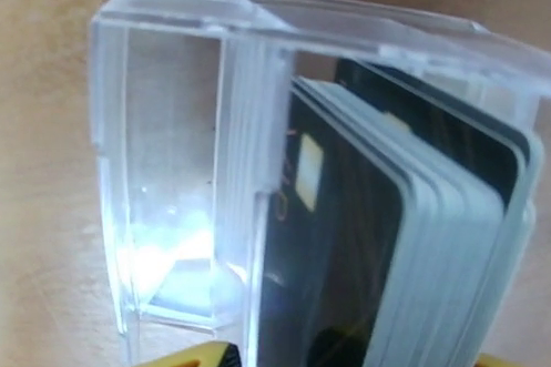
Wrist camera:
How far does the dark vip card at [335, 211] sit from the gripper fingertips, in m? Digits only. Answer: 0.043
